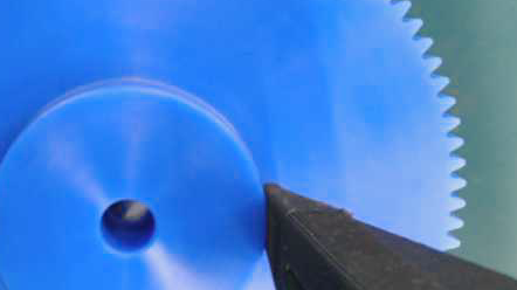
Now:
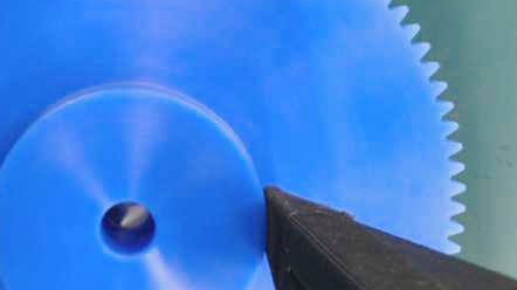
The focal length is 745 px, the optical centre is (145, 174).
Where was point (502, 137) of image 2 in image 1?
[505, 132]
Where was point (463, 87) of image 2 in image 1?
[466, 82]
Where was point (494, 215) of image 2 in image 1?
[496, 211]
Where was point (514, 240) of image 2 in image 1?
[516, 235]
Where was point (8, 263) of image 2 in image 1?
[6, 262]
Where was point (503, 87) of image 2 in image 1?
[506, 81]
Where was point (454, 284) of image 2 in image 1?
on the gripper
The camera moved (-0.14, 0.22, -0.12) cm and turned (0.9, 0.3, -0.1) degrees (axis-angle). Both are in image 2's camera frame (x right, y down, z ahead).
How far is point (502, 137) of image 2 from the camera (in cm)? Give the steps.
Same point in image 1: (505, 132)
Lens distortion: small
Without the rotation = (505, 132) rotated by (-0.9, -0.3, 0.1) degrees = (500, 144)
Disparity in y = 144 - 137 = 7 px, too small to triangulate
Depth ≈ 22.5 cm
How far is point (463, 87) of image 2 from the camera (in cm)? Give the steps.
Same point in image 1: (466, 82)
Lens distortion: small
Without the rotation = (466, 82) rotated by (-0.9, -0.3, 0.1) degrees = (461, 95)
Disparity in y = 95 - 87 = 8 px, too small to triangulate
Depth ≈ 22.4 cm
